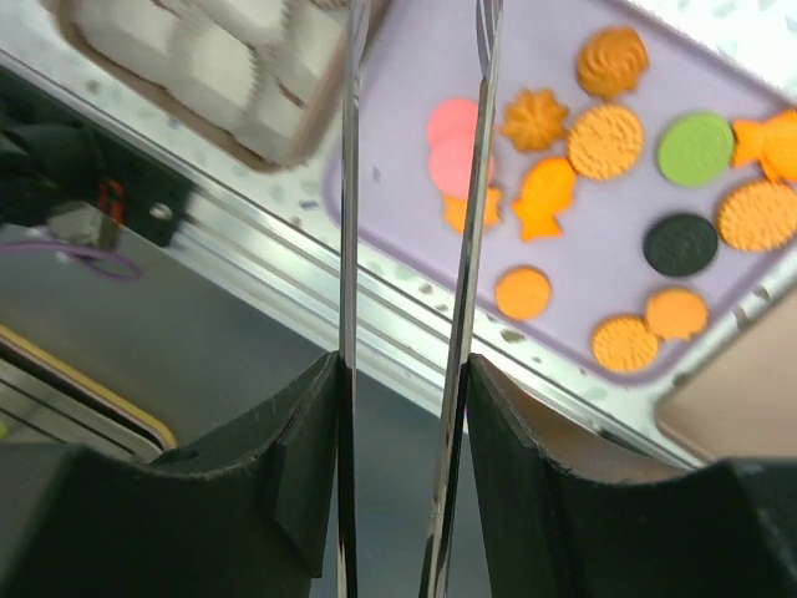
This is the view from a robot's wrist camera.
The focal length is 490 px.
Prompt: Approaching the pink cookie @ 452,152 to sweep it over to the swirl cookie @ 613,61: come at it from the right or left, in camera terms?
Response: left

Prompt: Which way should I push the swirl cookie @ 613,61 to get it farther from the pink cookie @ 452,152: left or right, from the camera's view?
Response: right

